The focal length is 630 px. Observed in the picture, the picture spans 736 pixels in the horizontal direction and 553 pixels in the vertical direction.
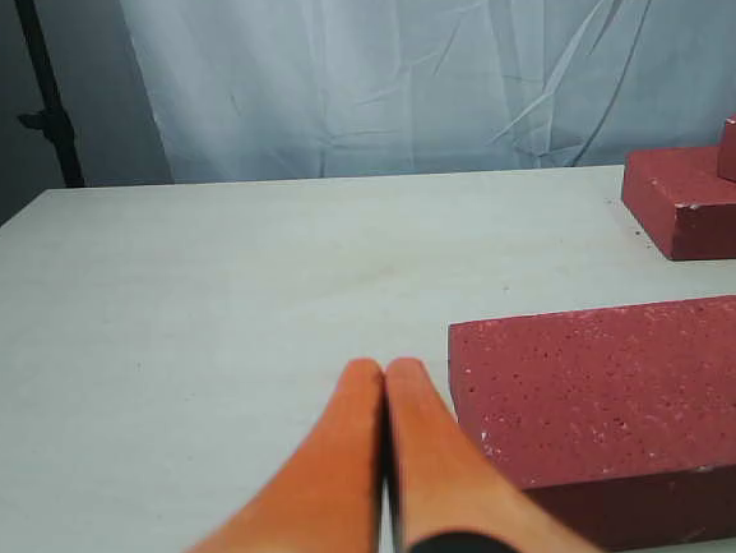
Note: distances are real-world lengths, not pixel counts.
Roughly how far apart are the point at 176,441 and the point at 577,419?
0.23 metres

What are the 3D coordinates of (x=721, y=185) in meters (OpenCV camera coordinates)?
(0.287, -0.074, 0.507)

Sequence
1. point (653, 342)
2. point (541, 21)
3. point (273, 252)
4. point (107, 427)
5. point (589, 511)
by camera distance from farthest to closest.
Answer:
point (541, 21) > point (273, 252) > point (107, 427) > point (653, 342) > point (589, 511)

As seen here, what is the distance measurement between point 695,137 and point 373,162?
38.5cm

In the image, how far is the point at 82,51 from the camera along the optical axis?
0.71 m

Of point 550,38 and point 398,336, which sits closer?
point 398,336

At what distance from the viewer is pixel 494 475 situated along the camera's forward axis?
0.08 meters

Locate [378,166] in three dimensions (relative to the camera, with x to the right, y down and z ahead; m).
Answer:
(0.012, -0.133, 0.754)

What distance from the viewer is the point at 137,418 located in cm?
40.2

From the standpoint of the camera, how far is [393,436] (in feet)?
0.30

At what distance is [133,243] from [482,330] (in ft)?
1.25

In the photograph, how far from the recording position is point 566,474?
0.27 metres

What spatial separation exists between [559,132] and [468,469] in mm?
714

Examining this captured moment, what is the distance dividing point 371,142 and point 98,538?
1.703 ft

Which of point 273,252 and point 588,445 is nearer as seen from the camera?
point 588,445

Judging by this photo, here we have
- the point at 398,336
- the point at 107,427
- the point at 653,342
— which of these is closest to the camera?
the point at 653,342

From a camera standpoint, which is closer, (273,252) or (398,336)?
(398,336)

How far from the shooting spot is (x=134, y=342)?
1.537ft

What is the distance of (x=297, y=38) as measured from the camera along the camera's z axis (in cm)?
67.6

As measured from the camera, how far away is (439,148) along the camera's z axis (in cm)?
74.1

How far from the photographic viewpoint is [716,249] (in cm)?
50.9

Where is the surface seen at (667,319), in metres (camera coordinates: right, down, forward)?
(0.170, 0.024, 0.359)

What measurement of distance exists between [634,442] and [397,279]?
26.3 centimetres
